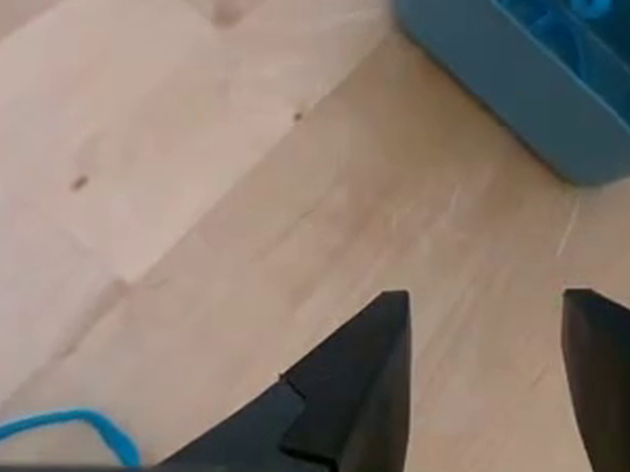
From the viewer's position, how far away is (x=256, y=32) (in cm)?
28.4

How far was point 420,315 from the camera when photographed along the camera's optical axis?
0.263m

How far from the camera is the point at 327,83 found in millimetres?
286

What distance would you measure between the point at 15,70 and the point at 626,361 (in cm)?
23.7

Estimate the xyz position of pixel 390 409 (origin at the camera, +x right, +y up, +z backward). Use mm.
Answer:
(10, -21, -84)

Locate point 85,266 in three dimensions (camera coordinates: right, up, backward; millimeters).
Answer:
(-74, -10, -239)

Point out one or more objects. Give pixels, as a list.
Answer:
- blue basket (569, 20)
- thin blue band (36, 437)

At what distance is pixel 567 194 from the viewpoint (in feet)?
0.984

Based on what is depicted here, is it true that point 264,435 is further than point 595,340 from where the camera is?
No

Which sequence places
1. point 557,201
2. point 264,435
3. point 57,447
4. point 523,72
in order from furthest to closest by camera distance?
point 557,201
point 523,72
point 57,447
point 264,435

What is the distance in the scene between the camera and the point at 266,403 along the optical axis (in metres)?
0.071

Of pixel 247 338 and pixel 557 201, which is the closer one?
pixel 247 338

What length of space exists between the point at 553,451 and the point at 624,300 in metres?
0.078

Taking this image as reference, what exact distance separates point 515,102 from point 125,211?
160 mm

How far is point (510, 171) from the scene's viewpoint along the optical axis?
296 mm

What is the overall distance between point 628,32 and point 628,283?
0.127 m

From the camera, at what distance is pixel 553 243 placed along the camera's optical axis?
0.289 metres

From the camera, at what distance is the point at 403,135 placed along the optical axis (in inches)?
11.28
